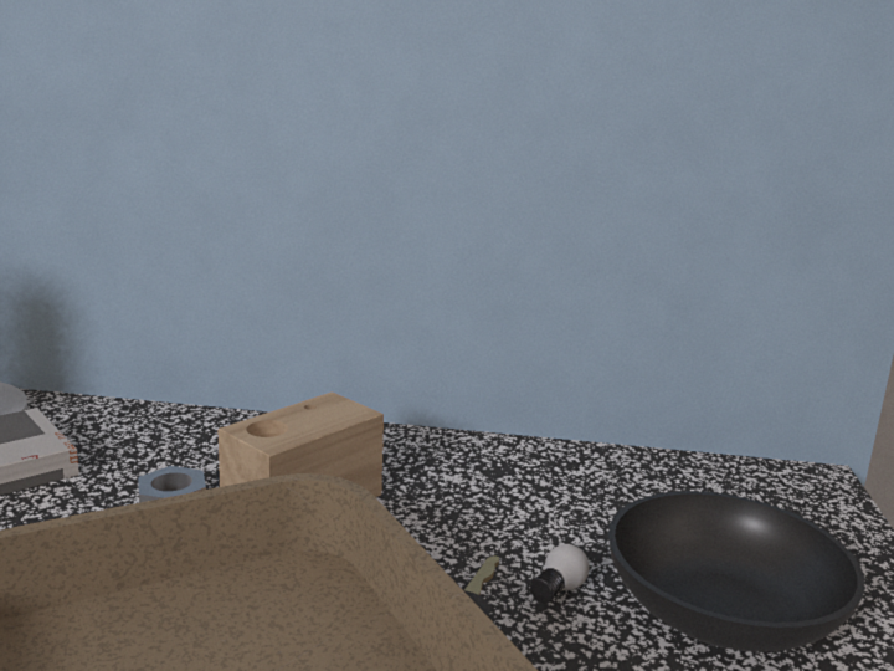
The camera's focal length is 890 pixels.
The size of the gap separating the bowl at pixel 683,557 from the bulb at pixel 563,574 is 1.2 cm.
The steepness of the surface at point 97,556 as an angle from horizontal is 90°.
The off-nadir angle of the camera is 72°.
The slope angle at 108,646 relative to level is 0°.
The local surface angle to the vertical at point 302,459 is 0°.
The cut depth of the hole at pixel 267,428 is 0.7 cm.
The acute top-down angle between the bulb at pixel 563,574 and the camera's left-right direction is 55°.
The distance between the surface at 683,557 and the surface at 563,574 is 7.1 cm.
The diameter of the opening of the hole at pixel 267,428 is 2.1 cm.
